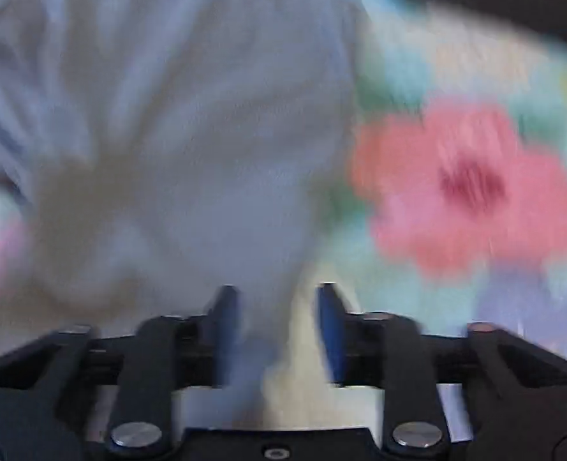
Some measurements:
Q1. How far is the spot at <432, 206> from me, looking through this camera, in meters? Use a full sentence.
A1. Along the camera's viewing axis, the spot at <432, 206> is 0.275 meters out.

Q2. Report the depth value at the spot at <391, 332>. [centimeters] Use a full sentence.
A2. The camera is separated from the spot at <391, 332> by 9.0 centimeters.

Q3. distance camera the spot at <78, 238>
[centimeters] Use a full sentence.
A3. The spot at <78, 238> appears at a camera distance of 25.4 centimeters.

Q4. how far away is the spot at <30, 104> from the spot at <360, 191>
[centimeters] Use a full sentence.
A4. Between the spot at <360, 191> and the spot at <30, 104>, the distance is 25.9 centimeters.

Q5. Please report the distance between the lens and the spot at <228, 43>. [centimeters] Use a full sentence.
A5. From the lens, the spot at <228, 43> is about 37.3 centimeters away.

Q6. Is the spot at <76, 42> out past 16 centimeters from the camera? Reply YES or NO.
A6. YES

